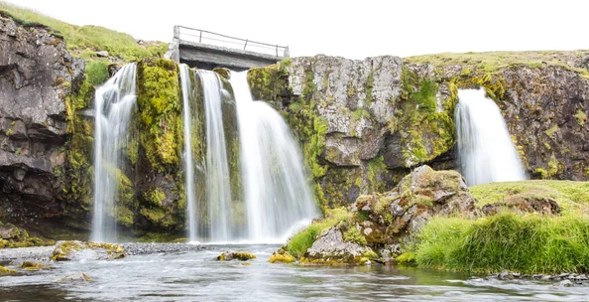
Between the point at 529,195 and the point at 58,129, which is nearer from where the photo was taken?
the point at 529,195

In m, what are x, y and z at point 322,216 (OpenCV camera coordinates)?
(1.76, 4.06, 30.78)

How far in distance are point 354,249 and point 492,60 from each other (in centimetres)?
4632

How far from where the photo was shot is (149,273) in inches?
461

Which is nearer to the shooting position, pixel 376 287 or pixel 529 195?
pixel 376 287

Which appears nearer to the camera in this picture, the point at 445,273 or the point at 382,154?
the point at 445,273

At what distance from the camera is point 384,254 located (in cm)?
1276

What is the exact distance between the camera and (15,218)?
83.5 ft

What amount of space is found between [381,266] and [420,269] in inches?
44.4

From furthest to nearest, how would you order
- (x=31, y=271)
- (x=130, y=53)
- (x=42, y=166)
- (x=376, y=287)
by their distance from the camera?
(x=130, y=53), (x=42, y=166), (x=31, y=271), (x=376, y=287)

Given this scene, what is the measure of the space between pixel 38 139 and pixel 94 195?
3866 mm

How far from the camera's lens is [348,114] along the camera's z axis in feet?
106

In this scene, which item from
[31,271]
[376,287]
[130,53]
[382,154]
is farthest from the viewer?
[130,53]

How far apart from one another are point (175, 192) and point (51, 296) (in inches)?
715

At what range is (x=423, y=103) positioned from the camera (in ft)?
109

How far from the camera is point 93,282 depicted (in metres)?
9.77

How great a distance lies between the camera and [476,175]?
32554mm

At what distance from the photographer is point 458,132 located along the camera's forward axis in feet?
109

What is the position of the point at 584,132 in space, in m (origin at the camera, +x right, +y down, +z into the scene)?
(22.52, -1.42, 38.33)

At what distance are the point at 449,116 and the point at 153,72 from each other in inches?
764

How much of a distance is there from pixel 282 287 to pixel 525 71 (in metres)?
35.1

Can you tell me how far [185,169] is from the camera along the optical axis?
26.3m

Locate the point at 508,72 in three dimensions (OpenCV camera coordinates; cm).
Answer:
(1627, -600, 3757)
